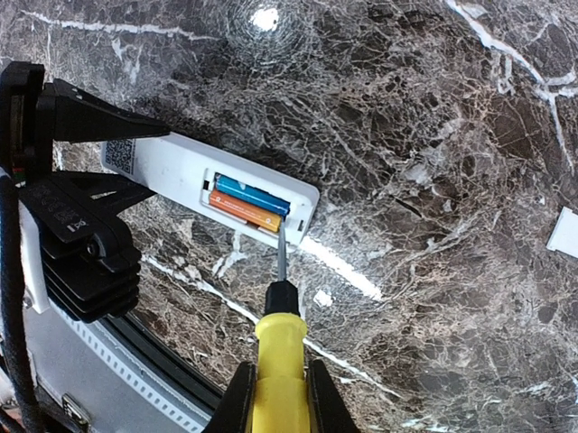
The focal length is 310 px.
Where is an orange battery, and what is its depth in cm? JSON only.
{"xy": [267, 220], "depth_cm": 16.3}
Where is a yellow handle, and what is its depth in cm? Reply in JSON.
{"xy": [280, 408], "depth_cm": 6.6}
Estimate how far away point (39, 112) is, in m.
0.098
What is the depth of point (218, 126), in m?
0.178
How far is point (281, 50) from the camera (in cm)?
15.2
